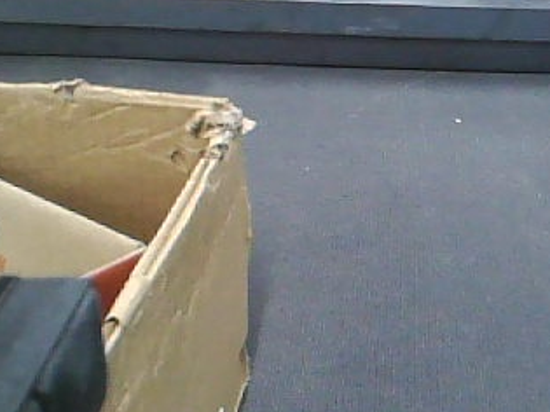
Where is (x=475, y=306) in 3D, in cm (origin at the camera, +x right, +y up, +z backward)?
(13.9, -7.0, -60.3)

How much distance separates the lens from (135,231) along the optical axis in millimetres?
499

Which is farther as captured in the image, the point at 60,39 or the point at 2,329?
the point at 60,39

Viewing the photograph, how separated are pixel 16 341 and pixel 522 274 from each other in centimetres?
57.0

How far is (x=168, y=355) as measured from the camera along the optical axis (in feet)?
1.229

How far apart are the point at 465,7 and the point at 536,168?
212 millimetres

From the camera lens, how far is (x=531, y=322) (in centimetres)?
58.6

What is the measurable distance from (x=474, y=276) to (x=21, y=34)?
59.5cm

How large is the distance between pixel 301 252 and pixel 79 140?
234mm

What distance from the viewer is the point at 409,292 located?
2.035ft

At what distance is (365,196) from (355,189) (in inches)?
0.58

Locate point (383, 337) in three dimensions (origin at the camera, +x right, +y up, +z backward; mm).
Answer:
(72, -87, -584)

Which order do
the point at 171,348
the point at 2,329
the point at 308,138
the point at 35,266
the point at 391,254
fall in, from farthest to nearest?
the point at 308,138 > the point at 391,254 > the point at 35,266 > the point at 171,348 > the point at 2,329

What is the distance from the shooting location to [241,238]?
1.578ft

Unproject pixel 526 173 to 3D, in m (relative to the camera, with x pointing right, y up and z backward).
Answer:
(0.219, 0.027, -0.740)

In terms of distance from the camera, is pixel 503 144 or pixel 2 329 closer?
pixel 2 329

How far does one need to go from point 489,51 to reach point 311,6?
0.197 m

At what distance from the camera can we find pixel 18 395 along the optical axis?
9.0cm

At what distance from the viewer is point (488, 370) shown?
21.78 inches

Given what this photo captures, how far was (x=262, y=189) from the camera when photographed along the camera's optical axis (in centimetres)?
74.1

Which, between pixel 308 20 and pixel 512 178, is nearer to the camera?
pixel 512 178

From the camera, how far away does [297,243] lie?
2.221ft

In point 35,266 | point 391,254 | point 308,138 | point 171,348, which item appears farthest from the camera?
point 308,138
